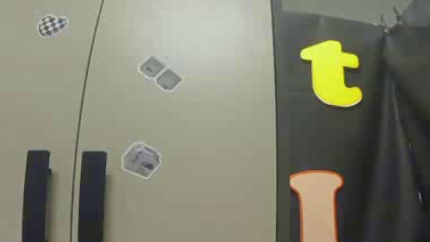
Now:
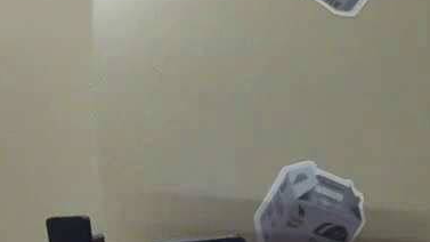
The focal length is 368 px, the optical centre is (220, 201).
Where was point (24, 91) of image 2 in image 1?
[21, 95]
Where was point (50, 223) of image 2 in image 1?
[30, 153]
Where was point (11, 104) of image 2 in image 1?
[13, 100]
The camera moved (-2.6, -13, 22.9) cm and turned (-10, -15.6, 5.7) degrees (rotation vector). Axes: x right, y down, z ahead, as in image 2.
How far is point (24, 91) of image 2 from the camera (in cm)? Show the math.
Same point in image 1: (21, 95)
Lens distortion: too large to triangulate
Depth ≈ 22.8 cm
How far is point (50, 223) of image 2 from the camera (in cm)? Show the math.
Same point in image 1: (30, 153)
Lens distortion: too large to triangulate
Depth ≈ 19.4 cm
